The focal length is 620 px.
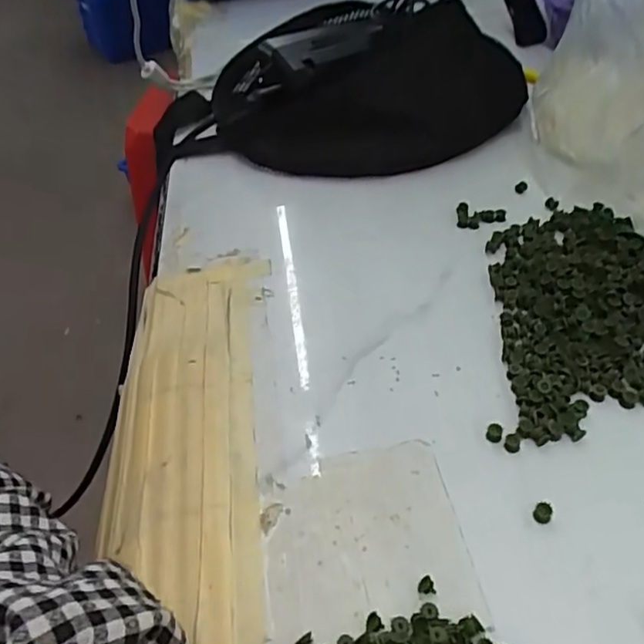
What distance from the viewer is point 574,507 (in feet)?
0.898

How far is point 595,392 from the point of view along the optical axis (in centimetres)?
31.3

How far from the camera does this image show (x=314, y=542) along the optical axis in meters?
0.271

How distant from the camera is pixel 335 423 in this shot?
1.036 ft

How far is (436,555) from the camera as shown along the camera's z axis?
26.2 centimetres

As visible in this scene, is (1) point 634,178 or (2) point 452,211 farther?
(2) point 452,211

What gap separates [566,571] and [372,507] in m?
0.083

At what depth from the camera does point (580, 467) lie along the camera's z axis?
287 millimetres

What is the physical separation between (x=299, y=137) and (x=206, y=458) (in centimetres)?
28.2

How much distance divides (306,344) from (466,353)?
0.090 m

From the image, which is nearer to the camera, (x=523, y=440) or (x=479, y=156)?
(x=523, y=440)

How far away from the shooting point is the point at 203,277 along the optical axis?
15.79 inches

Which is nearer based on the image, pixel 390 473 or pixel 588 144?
pixel 390 473

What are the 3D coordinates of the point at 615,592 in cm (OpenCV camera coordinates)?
(11.6, 10.7, 24.7)

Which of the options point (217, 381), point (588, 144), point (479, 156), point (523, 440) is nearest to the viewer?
point (523, 440)

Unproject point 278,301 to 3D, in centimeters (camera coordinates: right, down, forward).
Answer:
(-2.7, -1.3, 38.1)

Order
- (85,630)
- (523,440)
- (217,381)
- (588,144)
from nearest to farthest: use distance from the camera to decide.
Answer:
(85,630)
(523,440)
(217,381)
(588,144)

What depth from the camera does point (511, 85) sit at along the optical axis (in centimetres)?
55.2

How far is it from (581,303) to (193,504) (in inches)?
9.12

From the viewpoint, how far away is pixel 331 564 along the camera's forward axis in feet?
0.868

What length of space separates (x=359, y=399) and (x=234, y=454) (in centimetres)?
7.0

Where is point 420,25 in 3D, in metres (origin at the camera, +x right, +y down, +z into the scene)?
(0.078, -0.235, 0.487)

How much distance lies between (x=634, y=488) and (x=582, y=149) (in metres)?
0.232
